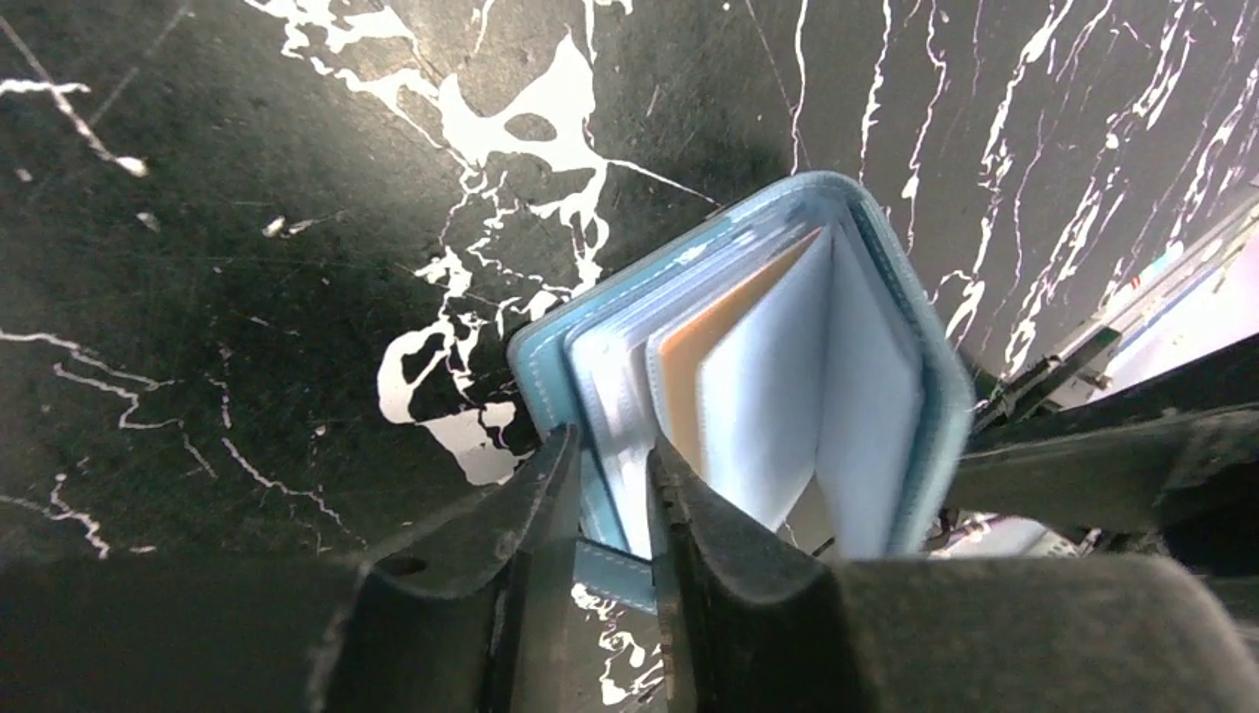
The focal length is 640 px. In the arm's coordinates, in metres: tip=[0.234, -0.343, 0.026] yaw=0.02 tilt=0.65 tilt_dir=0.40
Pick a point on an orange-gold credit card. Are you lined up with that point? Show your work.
Orange-gold credit card: pixel (680, 379)
Spot straight below the gripper: (607, 439)
Gap right in the picture: about 0.015 m
Gap up in the picture: about 0.015 m
Picture right, in the arm's axes = (cos(yaw), sin(yaw)) = (cos(0.02), sin(0.02)) = (1.000, 0.020)
Picture up, in the arm's axes = (-sin(yaw), cos(yaw)) = (-0.020, 1.000)
Move = gap right * picture right + gap up * picture up = 0.015 * (1.000, 0.020) + 0.015 * (-0.020, 1.000) = (0.015, 0.015) m
New position = tip + move = (0.234, -0.343) + (0.015, 0.015) = (0.249, -0.328) m
Distance to move = sqrt(0.015^2 + 0.015^2) = 0.021 m
Lined up (within 0.02 m)? 0.021 >= 0.02, so no
